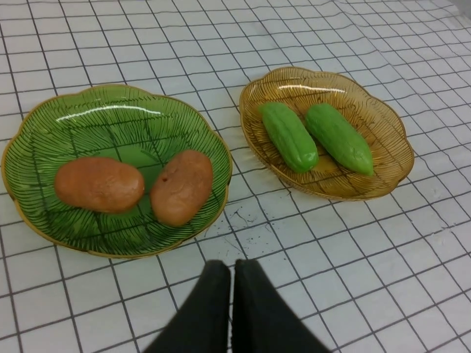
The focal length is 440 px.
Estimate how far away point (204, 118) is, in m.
0.570
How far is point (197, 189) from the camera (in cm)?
47.3
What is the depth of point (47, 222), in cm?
47.0
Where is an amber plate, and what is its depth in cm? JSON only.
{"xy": [295, 86], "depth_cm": 67.2}
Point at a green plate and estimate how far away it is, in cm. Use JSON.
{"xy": [125, 124], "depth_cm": 57.8}
